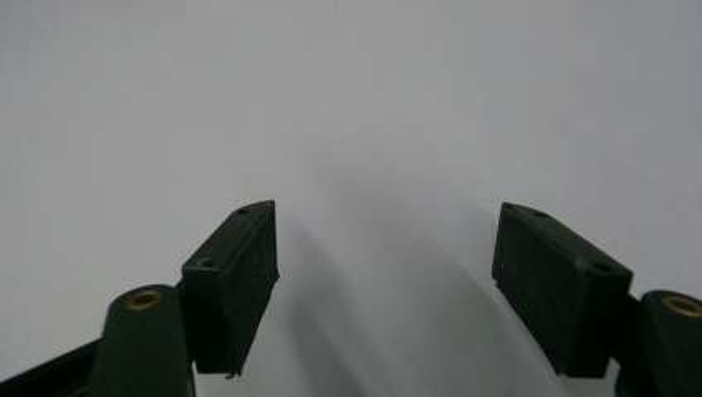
Input: distance from camera to the surface at x=427, y=336, in mm?
Output: 105 millimeters
Input: farther from camera: the surface at x=621, y=217 than the surface at x=576, y=124? Return a boolean.
Output: False
Input: So how far away from us is the surface at x=502, y=381 in this picture, in mm?
Output: 98 millimeters
Input: Is the surface at x=414, y=40 nearer to the camera than the surface at x=558, y=298, or the other way round?
Output: The surface at x=558, y=298
Input: Straight-line distance, the surface at x=91, y=88 to the surface at x=414, y=40, in mm?
Output: 159 millimeters
Input: I'd like the distance from the camera to the surface at x=91, y=88. [mm]
Output: 174 millimeters
Input: What distance is there between the surface at x=558, y=298 and the surface at x=502, y=381, in mm?
Output: 43 millimeters
Input: Length of the straight line joining the surface at x=576, y=124 and the surface at x=427, y=336, in mm?
Output: 104 millimeters
